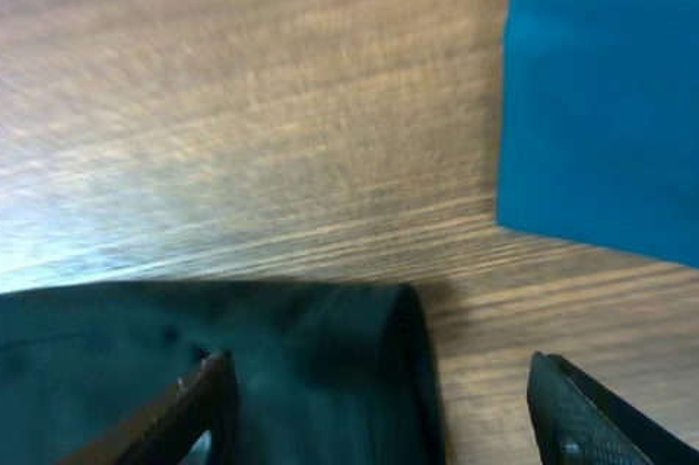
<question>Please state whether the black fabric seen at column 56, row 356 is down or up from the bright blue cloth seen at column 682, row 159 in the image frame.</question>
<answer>down</answer>
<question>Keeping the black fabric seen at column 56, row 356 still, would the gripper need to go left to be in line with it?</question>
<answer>yep</answer>
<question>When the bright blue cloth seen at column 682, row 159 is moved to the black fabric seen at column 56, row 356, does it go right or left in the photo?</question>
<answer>left</answer>
